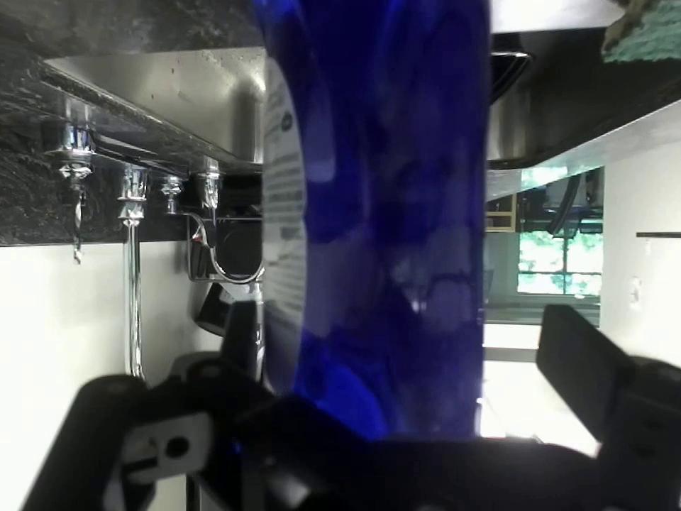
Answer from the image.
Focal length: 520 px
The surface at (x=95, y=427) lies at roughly 9.2 cm from the camera.
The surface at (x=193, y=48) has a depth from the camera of 25.0 cm.
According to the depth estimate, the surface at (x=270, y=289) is 14.1 cm from the camera.
